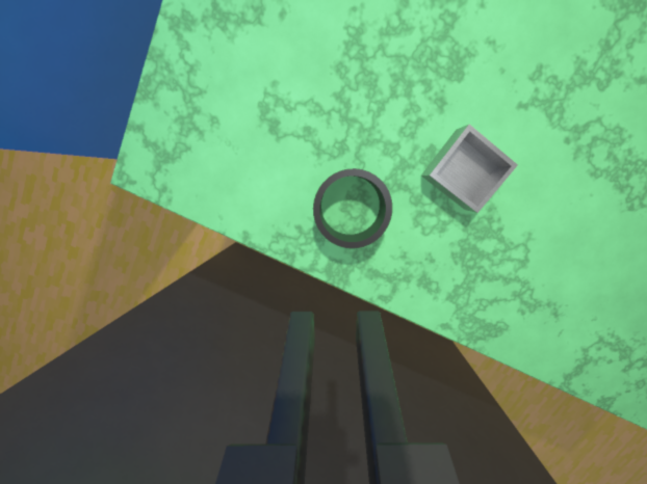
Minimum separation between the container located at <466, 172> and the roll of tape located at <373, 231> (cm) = 5
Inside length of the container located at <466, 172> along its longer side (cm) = 6
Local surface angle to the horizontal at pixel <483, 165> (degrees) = 1
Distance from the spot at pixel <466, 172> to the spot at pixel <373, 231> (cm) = 14
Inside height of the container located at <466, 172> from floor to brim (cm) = 3
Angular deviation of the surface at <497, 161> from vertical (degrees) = 3
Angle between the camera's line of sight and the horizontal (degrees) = 77
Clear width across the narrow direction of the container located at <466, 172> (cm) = 6
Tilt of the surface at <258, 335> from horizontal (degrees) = 90
